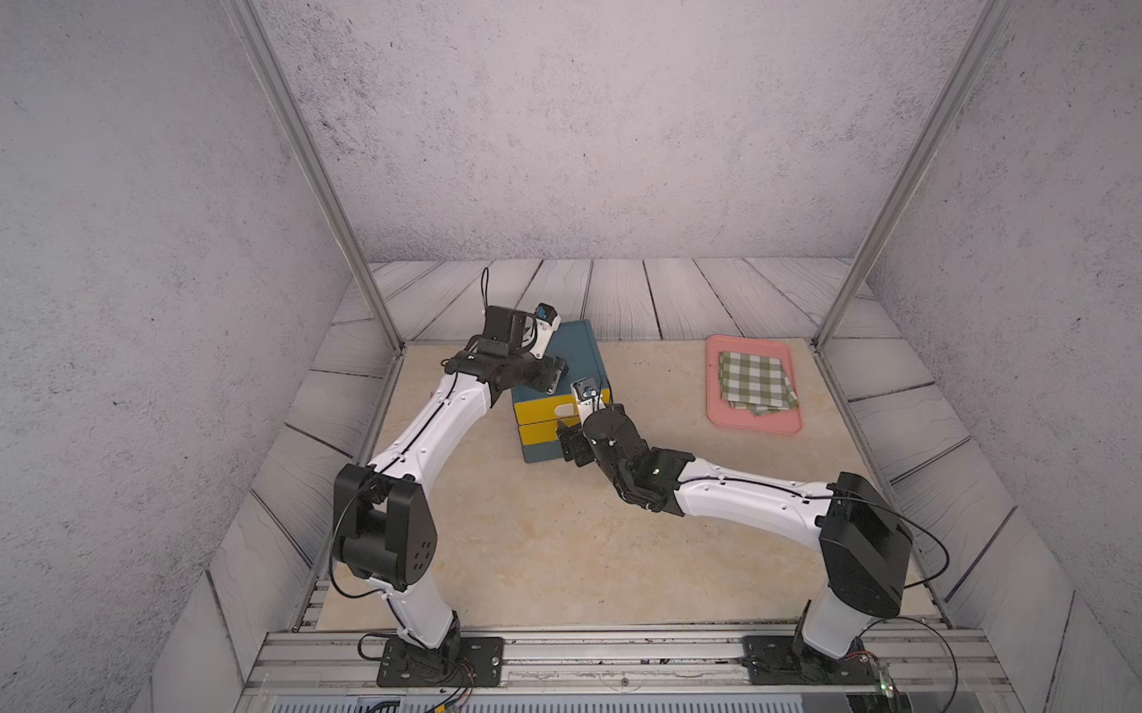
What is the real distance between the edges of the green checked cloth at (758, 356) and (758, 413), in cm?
16.5
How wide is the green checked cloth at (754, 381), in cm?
17.7
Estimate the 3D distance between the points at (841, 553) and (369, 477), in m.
0.480
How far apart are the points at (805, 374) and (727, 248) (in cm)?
38.4
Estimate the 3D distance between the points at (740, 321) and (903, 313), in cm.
37.2
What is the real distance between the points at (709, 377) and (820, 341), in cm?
36.7
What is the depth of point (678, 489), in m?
0.573
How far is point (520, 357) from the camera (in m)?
0.742
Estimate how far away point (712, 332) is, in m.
1.256
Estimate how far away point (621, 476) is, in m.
0.619
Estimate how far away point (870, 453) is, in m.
1.064
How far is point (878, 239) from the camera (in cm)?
100.1
